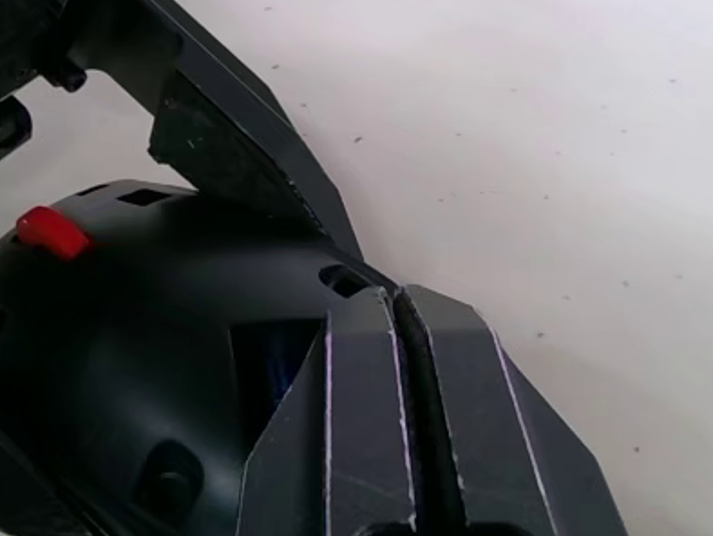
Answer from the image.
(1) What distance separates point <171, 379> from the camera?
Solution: 0.101 meters.
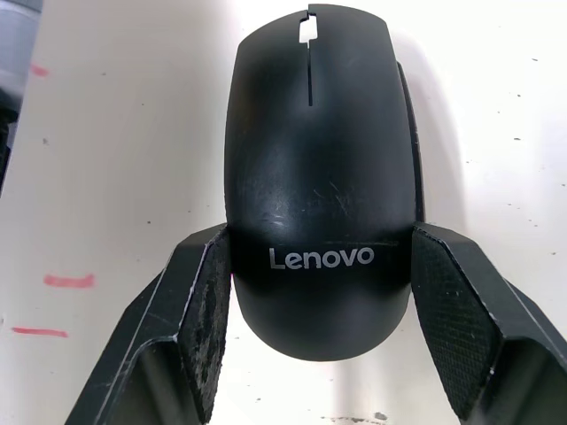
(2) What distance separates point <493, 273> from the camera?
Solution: 0.064 meters.
